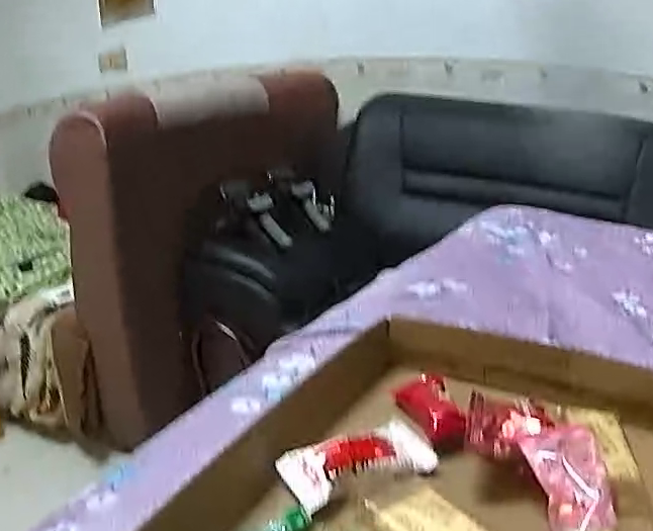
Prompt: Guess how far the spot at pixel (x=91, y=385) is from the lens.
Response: 1.53 m

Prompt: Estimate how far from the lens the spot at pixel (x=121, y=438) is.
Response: 1.56 m

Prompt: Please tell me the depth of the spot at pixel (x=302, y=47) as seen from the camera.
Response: 2.09 m

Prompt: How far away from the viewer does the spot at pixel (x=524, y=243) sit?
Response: 0.70 m

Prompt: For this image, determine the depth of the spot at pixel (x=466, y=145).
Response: 1.69 m

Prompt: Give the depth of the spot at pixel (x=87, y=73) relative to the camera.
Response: 2.57 m

